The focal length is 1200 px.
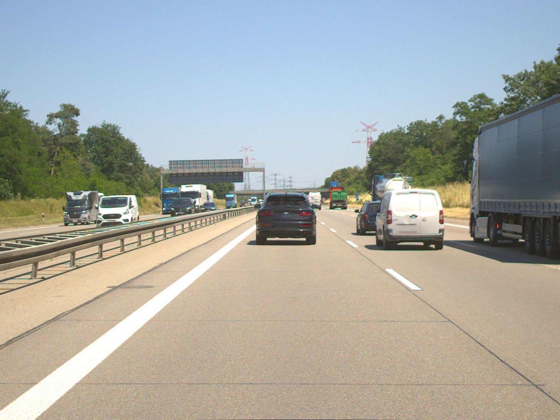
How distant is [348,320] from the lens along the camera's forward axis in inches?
598

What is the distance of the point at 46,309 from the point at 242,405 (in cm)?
806

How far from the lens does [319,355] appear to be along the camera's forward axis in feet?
38.6

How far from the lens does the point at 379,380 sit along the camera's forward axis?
10.1 metres

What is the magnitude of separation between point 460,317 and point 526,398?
637cm

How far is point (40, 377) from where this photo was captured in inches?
404

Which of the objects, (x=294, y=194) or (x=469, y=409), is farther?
(x=294, y=194)

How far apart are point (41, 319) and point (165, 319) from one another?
156cm

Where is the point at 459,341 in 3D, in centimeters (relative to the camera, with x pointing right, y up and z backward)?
(194, -141, -1299)

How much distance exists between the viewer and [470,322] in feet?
49.1

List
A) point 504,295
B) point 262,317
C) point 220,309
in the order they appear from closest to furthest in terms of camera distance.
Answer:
point 262,317 → point 220,309 → point 504,295

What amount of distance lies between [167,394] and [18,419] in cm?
144

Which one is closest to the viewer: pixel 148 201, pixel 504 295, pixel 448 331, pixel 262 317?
pixel 448 331

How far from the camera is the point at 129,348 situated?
12221 millimetres

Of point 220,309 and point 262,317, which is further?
point 220,309

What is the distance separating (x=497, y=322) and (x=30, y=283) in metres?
9.81

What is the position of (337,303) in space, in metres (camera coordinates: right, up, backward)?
(0.84, -1.36, -17.48)

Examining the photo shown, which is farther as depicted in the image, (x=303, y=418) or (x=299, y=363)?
(x=299, y=363)

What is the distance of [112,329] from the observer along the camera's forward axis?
14.0 m

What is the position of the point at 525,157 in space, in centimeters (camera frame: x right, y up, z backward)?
(702, 148, -3416)

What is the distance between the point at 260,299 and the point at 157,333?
4.72 m

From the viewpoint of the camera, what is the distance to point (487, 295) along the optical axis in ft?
62.4

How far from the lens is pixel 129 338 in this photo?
13143mm
